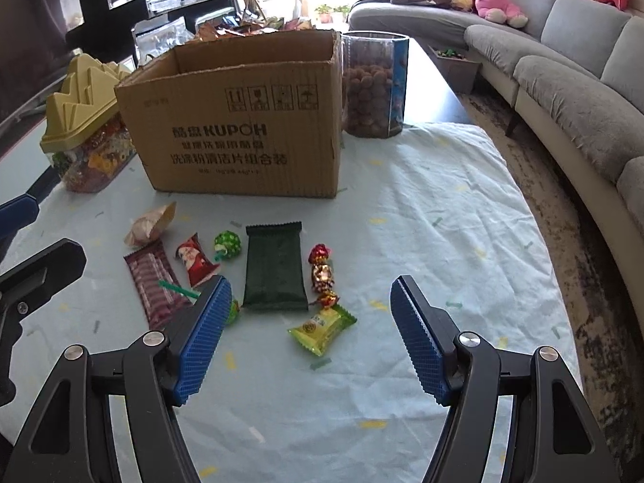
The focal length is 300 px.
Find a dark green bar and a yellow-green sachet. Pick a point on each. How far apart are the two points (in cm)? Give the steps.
Dark green bar: pixel (276, 270), depth ≈ 24.1 cm
Yellow-green sachet: pixel (322, 328), depth ≈ 19.7 cm
Gap in the image plane ≈ 4.9 cm
Depth gap = 24.1 − 19.7 = 4.4 cm
Distance = √(gap in the image plane² + depth gap²) = √(4.9² + 4.4²) = 6.6 cm
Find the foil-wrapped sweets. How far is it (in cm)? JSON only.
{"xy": [322, 275], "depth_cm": 22.4}
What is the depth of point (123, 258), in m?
0.267
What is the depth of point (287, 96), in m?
0.236
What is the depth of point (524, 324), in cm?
18.5
